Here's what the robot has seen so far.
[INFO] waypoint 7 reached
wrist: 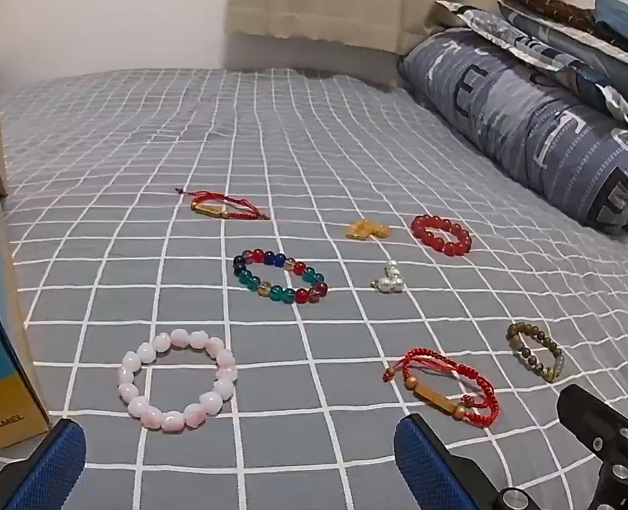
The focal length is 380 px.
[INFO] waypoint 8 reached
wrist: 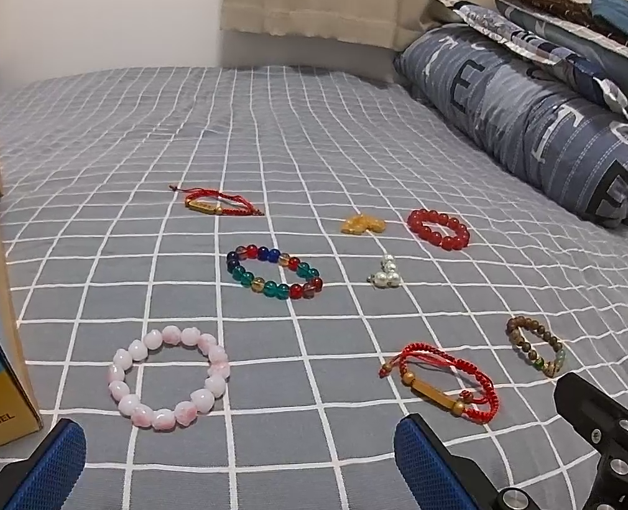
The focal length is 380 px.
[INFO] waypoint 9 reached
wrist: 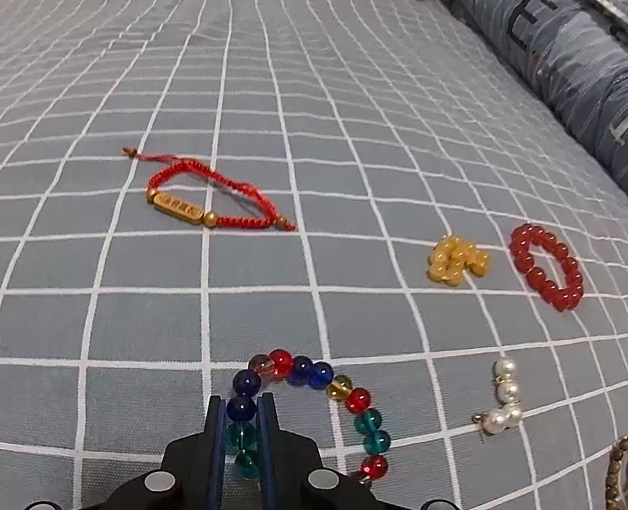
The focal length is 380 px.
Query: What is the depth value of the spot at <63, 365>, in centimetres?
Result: Roughly 12.1 cm.
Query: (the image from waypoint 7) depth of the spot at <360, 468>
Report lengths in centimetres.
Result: Its depth is about 16.5 cm.
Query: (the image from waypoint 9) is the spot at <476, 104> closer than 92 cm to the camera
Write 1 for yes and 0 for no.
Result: 1
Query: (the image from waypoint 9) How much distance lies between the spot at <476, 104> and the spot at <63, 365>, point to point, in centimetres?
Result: It comes to 54.9 cm.
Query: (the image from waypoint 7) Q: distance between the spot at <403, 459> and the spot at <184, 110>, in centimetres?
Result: I get 88.9 cm.
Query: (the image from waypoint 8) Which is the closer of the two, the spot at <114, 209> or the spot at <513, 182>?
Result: The spot at <114, 209>, I think.
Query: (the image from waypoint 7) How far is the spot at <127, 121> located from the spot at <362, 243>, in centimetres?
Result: Around 62.8 cm, point to point.
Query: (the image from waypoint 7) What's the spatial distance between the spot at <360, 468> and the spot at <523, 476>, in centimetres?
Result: I get 10.4 cm.
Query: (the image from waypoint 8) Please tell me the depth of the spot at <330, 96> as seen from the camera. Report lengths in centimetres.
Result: 99.5 cm.
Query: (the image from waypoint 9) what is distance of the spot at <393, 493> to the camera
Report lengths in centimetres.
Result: Somewhere near 12.4 cm.
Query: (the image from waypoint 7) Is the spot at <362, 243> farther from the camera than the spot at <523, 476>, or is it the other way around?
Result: The spot at <362, 243> is the farther one.
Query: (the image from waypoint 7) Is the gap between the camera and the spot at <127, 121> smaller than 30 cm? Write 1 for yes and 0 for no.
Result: 0
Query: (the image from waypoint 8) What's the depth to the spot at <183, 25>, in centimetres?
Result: Roughly 101.1 cm.
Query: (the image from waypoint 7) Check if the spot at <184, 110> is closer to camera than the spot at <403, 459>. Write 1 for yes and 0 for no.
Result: 0
